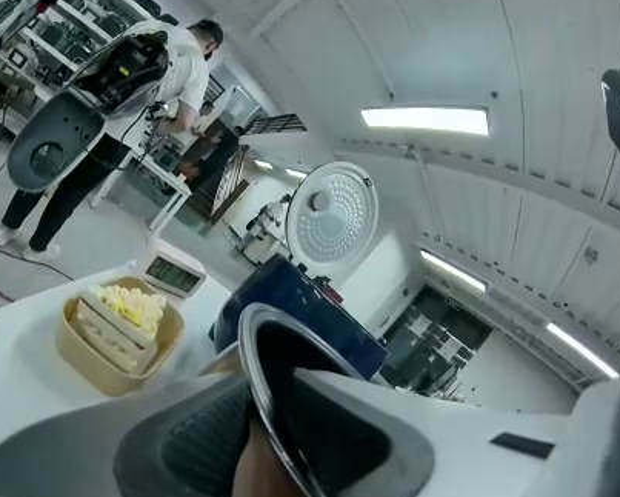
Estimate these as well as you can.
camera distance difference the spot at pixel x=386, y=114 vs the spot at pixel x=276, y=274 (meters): 1.56
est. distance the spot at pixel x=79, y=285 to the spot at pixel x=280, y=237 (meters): 4.65
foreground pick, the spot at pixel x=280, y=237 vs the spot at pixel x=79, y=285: spot at pixel x=79, y=285
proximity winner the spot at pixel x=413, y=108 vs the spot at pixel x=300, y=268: spot at pixel x=300, y=268
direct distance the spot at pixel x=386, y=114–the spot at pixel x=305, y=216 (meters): 1.91
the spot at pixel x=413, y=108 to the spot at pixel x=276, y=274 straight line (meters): 1.93
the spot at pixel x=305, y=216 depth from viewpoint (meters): 0.49
